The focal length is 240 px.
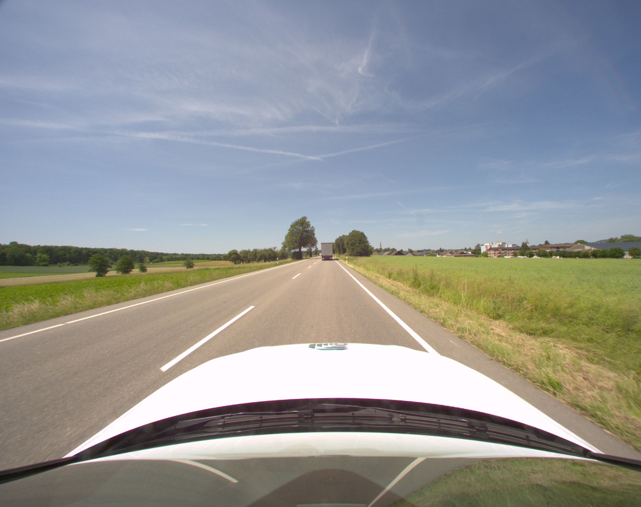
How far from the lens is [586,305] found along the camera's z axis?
6033 millimetres

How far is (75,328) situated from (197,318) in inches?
93.8

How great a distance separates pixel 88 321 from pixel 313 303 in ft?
18.2

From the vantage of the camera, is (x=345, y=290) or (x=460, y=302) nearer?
(x=460, y=302)

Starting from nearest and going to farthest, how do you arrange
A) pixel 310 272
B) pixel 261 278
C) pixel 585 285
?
1. pixel 585 285
2. pixel 261 278
3. pixel 310 272

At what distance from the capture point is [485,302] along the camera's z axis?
6.96 m

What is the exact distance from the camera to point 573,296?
6735 mm

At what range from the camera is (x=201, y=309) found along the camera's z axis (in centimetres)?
682

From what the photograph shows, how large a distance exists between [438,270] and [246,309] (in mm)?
14842

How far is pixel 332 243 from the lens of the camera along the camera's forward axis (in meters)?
53.0

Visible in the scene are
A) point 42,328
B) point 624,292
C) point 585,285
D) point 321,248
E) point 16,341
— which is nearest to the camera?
point 16,341

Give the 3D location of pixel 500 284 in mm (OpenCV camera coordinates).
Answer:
(6899, 1251, 9406)

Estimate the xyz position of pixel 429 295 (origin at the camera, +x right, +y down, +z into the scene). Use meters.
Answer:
(4.44, 1.81, 10.17)

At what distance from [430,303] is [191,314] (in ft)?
22.3

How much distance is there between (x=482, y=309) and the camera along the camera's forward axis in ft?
22.4

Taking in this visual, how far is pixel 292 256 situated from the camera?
253 feet

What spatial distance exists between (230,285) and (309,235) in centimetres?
6542

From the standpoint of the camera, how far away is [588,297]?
6.17 m

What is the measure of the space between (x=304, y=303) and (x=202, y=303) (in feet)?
11.1

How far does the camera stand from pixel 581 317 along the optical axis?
5838mm

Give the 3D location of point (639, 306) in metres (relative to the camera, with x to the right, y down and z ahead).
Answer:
(7.00, 1.18, 5.34)

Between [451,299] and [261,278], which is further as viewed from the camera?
[261,278]

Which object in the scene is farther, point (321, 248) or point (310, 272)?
point (321, 248)
